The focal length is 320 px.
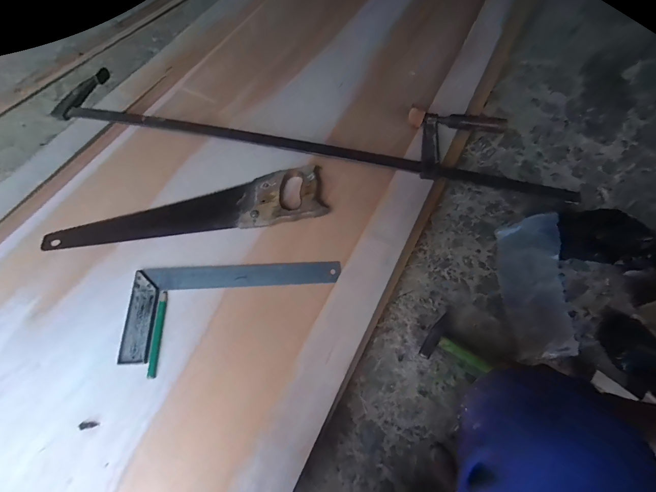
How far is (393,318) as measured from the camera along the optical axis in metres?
0.60

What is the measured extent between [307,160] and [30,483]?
2.110 ft

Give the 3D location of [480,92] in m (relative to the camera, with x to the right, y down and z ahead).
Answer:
(0.403, -0.407, 0.842)

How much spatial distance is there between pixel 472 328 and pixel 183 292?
524mm

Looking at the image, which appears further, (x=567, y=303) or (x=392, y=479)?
(x=567, y=303)

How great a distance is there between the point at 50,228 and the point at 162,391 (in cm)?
37.3

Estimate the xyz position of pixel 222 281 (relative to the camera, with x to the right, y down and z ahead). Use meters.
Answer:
(-0.185, 0.062, 0.560)

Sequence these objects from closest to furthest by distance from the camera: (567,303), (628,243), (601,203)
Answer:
(628,243) < (567,303) < (601,203)

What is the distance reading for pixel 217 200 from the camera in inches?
24.43

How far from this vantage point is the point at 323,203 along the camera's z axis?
61.2cm

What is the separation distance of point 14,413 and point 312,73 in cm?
84.0

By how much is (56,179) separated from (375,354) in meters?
0.69

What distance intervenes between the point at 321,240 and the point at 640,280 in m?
0.64

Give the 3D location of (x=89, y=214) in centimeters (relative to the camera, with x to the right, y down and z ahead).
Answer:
(-45.3, -6.0, 60.3)

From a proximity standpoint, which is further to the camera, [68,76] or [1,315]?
[68,76]

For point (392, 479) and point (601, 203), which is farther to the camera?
point (601, 203)

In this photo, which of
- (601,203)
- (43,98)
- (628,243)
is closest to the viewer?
(628,243)

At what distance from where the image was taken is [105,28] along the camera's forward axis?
3.033 feet

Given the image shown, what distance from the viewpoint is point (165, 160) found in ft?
2.07

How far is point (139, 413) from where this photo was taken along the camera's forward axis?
1.558 feet

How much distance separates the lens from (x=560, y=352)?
0.56m

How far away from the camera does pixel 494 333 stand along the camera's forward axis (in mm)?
586

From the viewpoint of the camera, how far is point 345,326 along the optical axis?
508 mm
